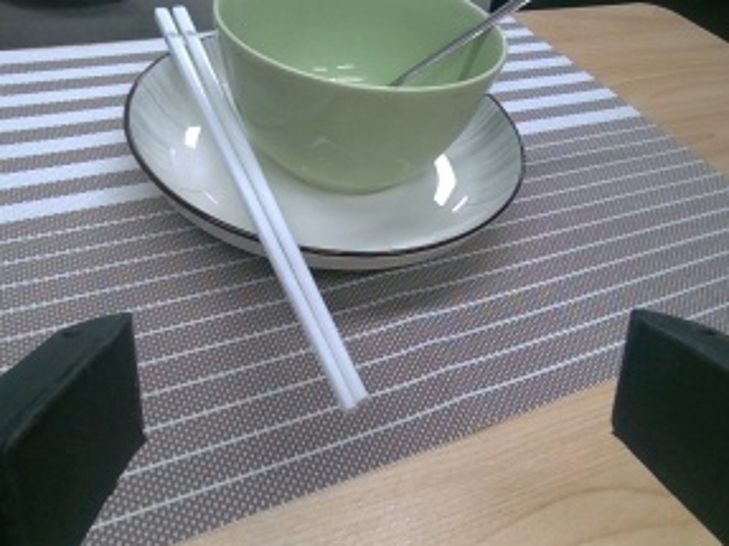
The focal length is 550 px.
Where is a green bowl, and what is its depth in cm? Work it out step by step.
Location: (354, 133)
Edges: (234, 96), (478, 96)
Apparent span = 478 - 234 = 244 px
Real span ≈ 9.4 cm
Distance = focal length × real span / apparent span = 550 × 9.4 / 244 = 21.2 cm
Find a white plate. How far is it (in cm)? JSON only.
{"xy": [384, 229], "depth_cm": 24.1}
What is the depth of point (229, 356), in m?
0.200
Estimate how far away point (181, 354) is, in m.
0.198
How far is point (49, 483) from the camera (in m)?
0.068
